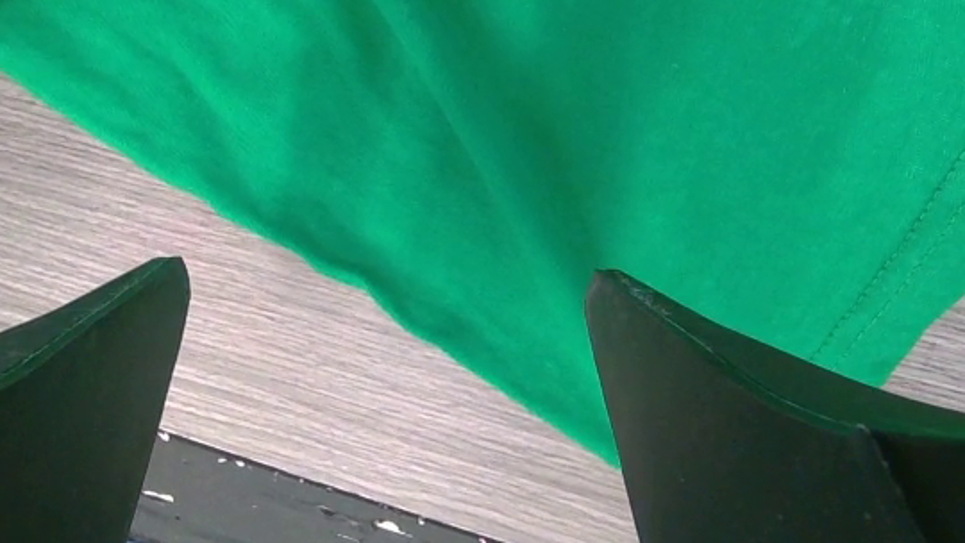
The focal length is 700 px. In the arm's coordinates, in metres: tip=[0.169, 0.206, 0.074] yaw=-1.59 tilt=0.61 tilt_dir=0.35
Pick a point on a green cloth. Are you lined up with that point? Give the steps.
Green cloth: pixel (490, 38)
Spot straight below the gripper: (436, 202)
Error right in the image ≈ 0.014 m
Error up in the image ≈ 0.047 m
Image right, in the arm's axes = (cos(yaw), sin(yaw)) = (cos(-1.59), sin(-1.59)) = (-0.019, -1.000)
Image up, in the arm's axes = (-sin(yaw), cos(yaw)) = (1.000, -0.019)
Move = error right × image right + error up × image up = 0.014 × (-0.019, -1.000) + 0.047 × (1.000, -0.019) = (0.047, -0.015) m
New position = tip + move = (0.169, 0.206) + (0.047, -0.015) = (0.216, 0.191) m
Distance to move = √(0.047² + (-0.015)²) = 0.049 m
Lined up (within 0.02 m)? 0.049 ≥ 0.02, so no
